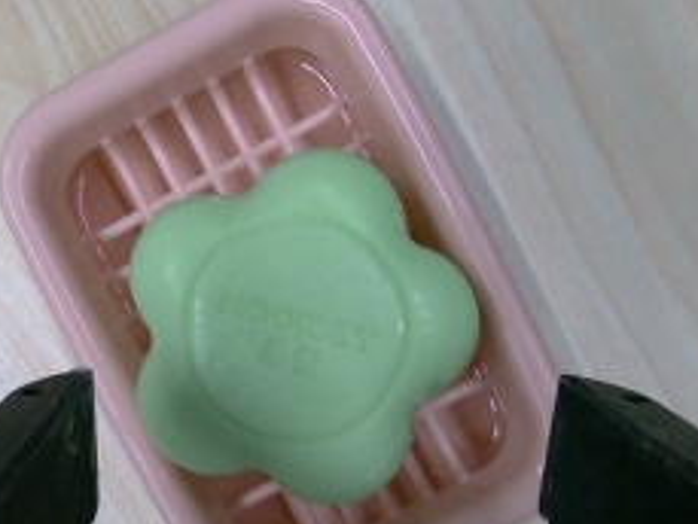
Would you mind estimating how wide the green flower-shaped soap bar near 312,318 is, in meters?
0.058 meters
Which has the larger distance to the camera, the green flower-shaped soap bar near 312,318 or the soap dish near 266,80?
the soap dish
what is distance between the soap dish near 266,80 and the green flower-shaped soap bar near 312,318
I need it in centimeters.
7.1 centimeters
